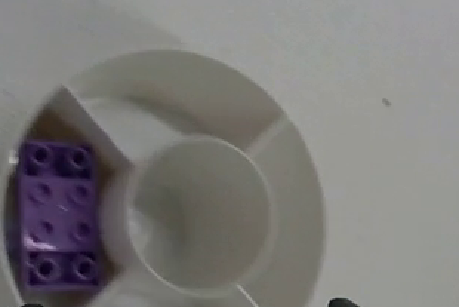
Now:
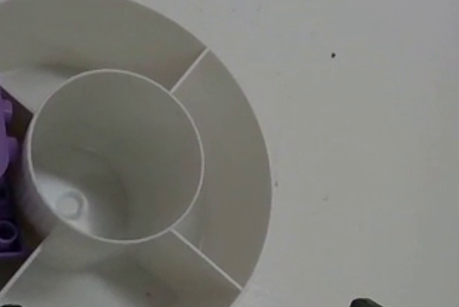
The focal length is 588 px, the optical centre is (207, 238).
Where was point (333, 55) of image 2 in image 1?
[390, 104]
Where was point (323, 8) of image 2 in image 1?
[382, 56]
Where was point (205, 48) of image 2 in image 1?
[284, 114]
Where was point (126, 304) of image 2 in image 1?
out of view
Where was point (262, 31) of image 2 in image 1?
[323, 75]
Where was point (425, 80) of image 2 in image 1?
out of view
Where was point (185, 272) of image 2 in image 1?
out of view
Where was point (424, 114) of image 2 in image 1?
out of view
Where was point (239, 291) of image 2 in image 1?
out of view
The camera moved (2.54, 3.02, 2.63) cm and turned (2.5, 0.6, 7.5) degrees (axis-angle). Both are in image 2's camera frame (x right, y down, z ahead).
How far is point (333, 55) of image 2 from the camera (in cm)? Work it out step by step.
Match in image 1: (390, 104)
Lens distortion: small
Without the rotation = (390, 104) rotated by (-2.5, -0.6, -7.5) degrees = (364, 109)
Disparity in y = 109 - 55 = 54 px
Pixels from centre = 109 - 238 = -129 px
Depth = (focal length × move down - pixels from centre × move ahead) / disparity = (588 × 3.02 - (-129) × 2.63) / 54 = (1775.76 - (-339.27)) / 54 = 2115.03 / 54 = 39.2 cm
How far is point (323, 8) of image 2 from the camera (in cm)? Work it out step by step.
Match in image 1: (382, 56)
Lens distortion: small
Without the rotation = (382, 56) rotated by (-2.5, -0.6, -7.5) degrees = (350, 64)
Disparity in y = 64 - 8 = 56 px
Pixels from centre = 64 - 238 = -174 px
Depth = (focal length × move down - pixels from centre × move ahead) / disparity = (588 × 3.02 - (-174) × 2.63) / 56 = (1775.76 - (-457.62)) / 56 = 2233.38 / 56 = 39.9 cm
